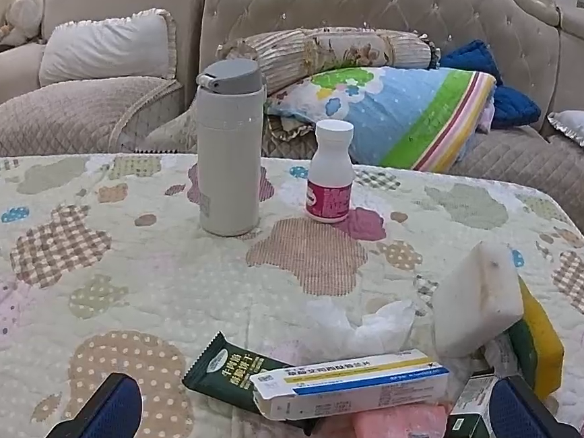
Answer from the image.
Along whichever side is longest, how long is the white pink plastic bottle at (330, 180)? 11 centimetres end to end.
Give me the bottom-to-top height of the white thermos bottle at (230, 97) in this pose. Its top is 17 centimetres up.
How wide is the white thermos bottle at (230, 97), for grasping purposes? 6 centimetres wide.
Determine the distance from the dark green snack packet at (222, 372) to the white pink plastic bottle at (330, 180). Roughly 24 centimetres.
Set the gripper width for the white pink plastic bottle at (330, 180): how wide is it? About 5 centimetres across.
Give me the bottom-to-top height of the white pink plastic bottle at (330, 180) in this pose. It stands 10 centimetres high.
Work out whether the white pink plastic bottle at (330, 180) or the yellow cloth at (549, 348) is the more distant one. It's the white pink plastic bottle.
